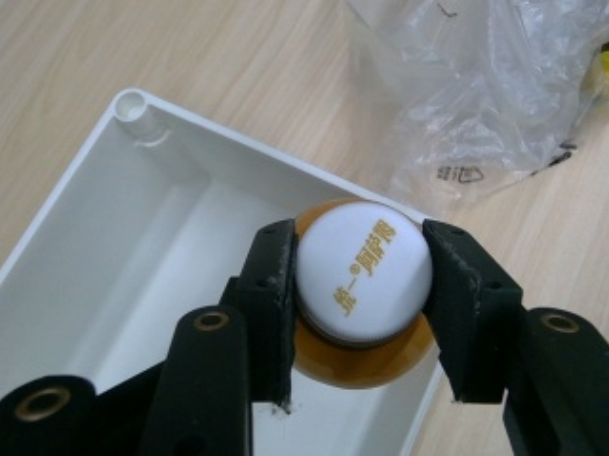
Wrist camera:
In the real scene, the bag @ (512, 86) and the white cap @ (362, 276) are separated by 7.0 inches, point to point.
From the lens, the white cap @ (362, 276) is about 3.6 inches away.
Of the surface at (254, 327) and the bag @ (512, 86), the camera is farther from the bag @ (512, 86).
In this image, the depth of the surface at (571, 164) is roughly 10.3 inches.
The surface at (579, 202) sits 10.0 inches from the camera.
From the look of it, the surface at (522, 187) is 10.3 inches from the camera.
